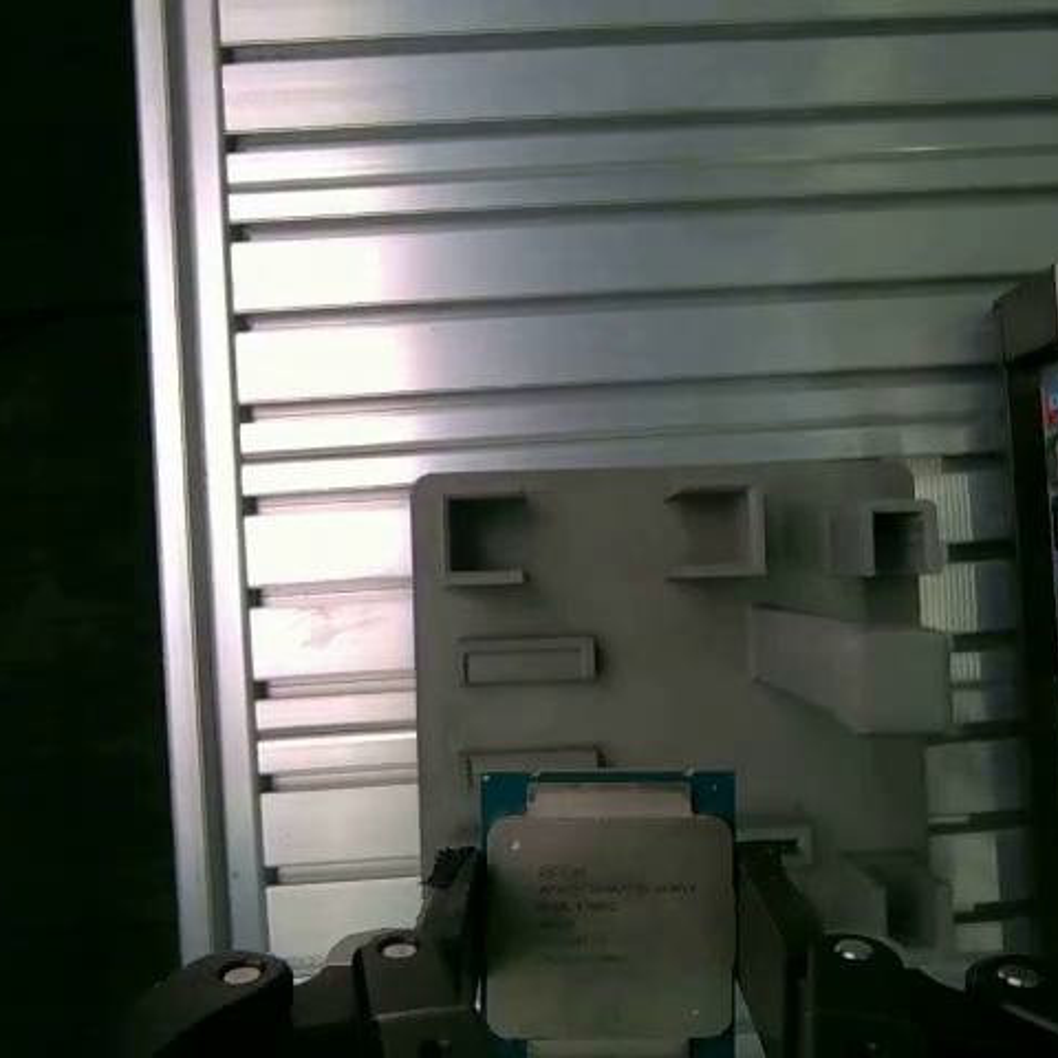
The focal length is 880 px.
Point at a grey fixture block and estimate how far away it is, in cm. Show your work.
Location: (878, 677)
Endpoints: (841, 721), (854, 625)
Size in the image = √((854 - 841)² + (721 - 625)²) = 97 px
Physical size ≈ 2.7 cm
Distance = focal length × physical size / size in the image = 880 × 2.7 / 97 = 24.5 cm
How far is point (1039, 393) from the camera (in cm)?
36.8
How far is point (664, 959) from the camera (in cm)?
15.0
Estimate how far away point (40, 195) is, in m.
1.193
